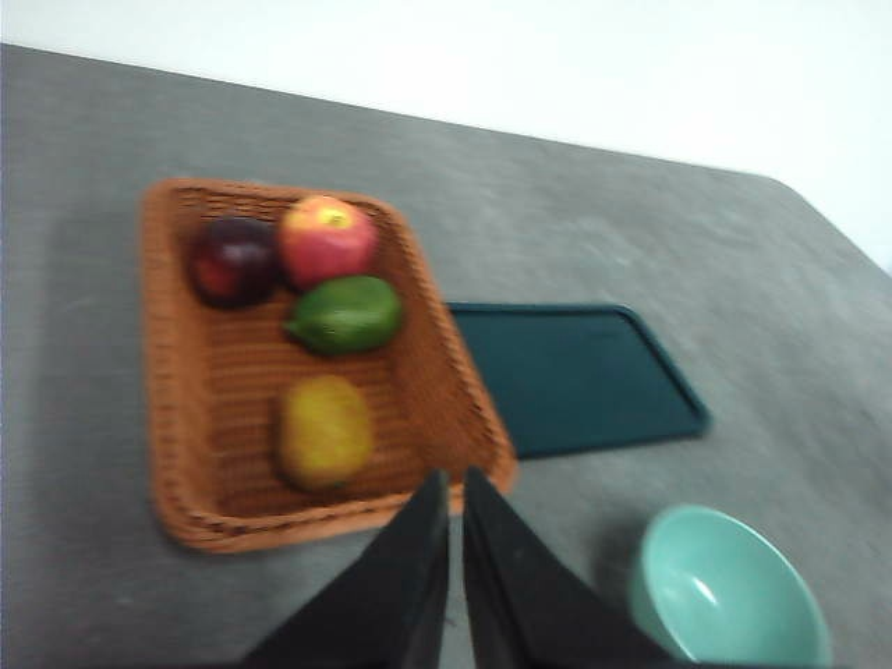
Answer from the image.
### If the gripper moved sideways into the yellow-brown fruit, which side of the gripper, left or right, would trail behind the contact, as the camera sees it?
right

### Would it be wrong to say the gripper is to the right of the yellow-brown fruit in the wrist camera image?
no

